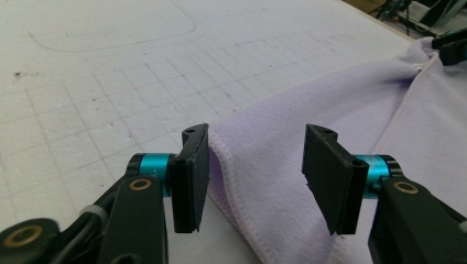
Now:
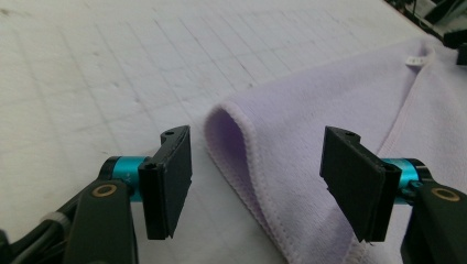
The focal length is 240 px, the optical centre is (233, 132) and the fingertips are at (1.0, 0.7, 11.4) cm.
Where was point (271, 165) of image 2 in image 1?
[249, 185]
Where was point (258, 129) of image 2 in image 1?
[234, 155]
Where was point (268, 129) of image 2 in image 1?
[245, 154]
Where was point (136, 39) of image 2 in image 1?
[128, 82]
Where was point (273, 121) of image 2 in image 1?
[252, 146]
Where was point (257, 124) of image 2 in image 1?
[234, 151]
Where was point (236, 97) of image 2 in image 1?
[216, 125]
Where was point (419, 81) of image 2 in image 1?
[413, 88]
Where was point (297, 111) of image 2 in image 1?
[282, 130]
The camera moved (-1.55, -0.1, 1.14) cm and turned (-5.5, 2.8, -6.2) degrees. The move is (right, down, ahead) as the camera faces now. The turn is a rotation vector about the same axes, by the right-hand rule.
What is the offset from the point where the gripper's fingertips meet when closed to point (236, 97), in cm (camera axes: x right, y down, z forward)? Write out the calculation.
Same point in image 1: (216, 125)
Lens distortion: small
With the camera's turn undone = (216, 125) rotated by (5.5, -2.8, 6.2) degrees = (206, 99)
Disparity in x = 206 - 236 = -30 px
Pixels from centre = 206 - 233 = -27 px
Depth = (focal length * move right - pixels from centre * move ahead) / disparity = (240 * (-1.55) - (-27) * 1.14) / (-30) = (-372 - (-30.78)) / (-30) = -341.22 / (-30) = 11.4 cm
Right of the camera = (x - centre x) * depth / focal length = (236 - 233) * 11.4 / 240 = 0.1 cm
Down from the camera = (y - centre y) * depth / focal length = (97 - 132) * 11.4 / 240 = -1.7 cm
Offset = (right, down, depth) - fingertips = (0.1, -1.7, 11.4) - (1.0, 0.7, 11.4) = (-0.9, -2.4, 0.0) cm
Is that point where the fingertips would close? no
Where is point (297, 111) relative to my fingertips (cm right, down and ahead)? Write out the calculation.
Same point in image 1: (282, 130)
Lens distortion: small
With the camera's turn undone = (282, 130) rotated by (5.5, -2.8, 6.2) degrees = (271, 112)
Disparity in x = 271 - 297 = -26 px
Pixels from centre = 271 - 233 = 38 px
Depth = (focal length * move right - pixels from centre * move ahead) / disparity = (240 * (-1.55) - 38 * 1.14) / (-26) = (-372 - 43.32) / (-26) = -415.32 / (-26) = 16.0 cm
Right of the camera = (x - centre x) * depth / focal length = (297 - 233) * 16.0 / 240 = 4.3 cm
Down from the camera = (y - centre y) * depth / focal length = (111 - 132) * 16.0 / 240 = -1.4 cm
Offset = (right, down, depth) - fingertips = (4.3, -1.4, 16.0) - (1.0, 0.7, 11.4) = (3.3, -2.1, 4.6) cm
Is that point where the fingertips would close? no
